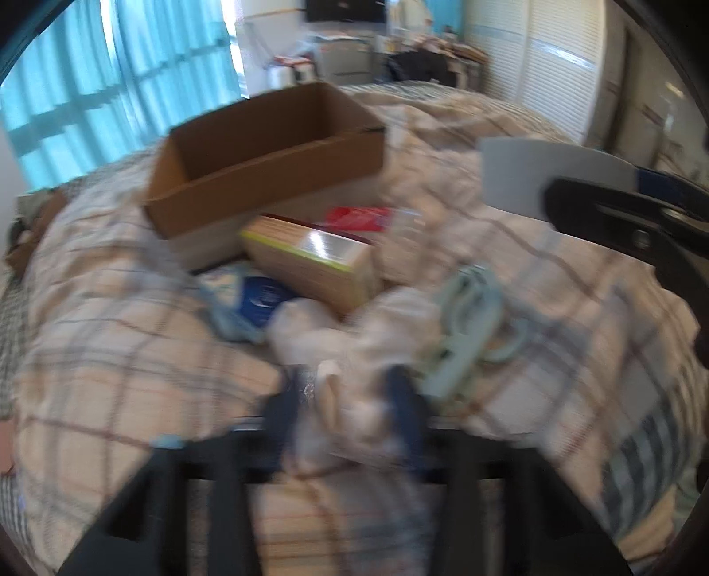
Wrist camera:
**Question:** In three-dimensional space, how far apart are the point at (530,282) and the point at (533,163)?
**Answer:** Somewhere around 10.3 cm.

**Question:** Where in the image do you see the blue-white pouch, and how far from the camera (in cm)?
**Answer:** (252,301), 18.8 cm

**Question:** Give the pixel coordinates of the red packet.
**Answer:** (355,219)

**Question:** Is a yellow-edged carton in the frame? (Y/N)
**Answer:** Y

